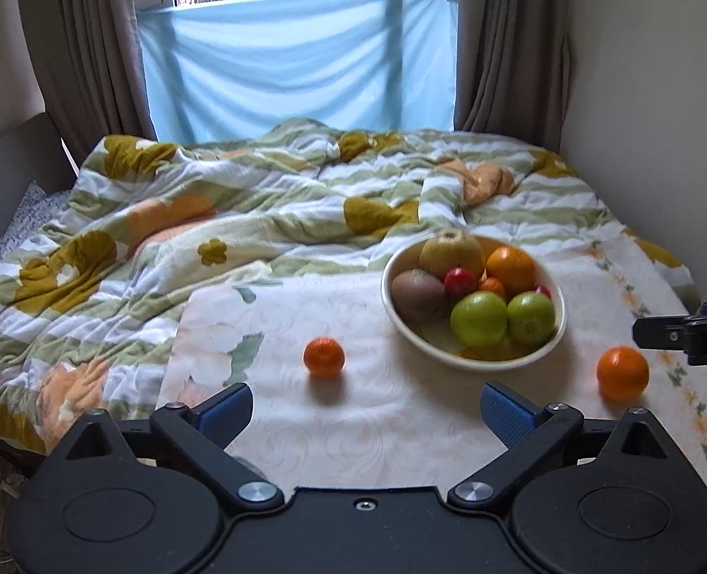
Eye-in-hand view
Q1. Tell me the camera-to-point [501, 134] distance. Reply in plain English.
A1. Measured from the camera, point [501, 134] is 1.369 meters away.

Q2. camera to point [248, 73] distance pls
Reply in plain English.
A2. Point [248, 73] appears at a camera distance of 1.280 meters.

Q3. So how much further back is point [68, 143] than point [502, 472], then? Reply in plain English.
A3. With point [502, 472] set to zero depth, point [68, 143] sits at 1.070 meters.

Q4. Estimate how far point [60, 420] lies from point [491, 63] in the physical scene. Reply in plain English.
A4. The 3D distance between point [491, 63] and point [60, 420] comes to 1.665 meters.

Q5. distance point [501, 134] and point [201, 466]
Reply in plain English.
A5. A string stretched from point [501, 134] to point [201, 466] would measure 1.612 meters.

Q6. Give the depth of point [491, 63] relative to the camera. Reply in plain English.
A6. Point [491, 63] has a depth from the camera of 1.142 meters.

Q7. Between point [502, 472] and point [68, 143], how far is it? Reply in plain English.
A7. Taking depth into account, point [68, 143] and point [502, 472] are 1.782 meters apart.

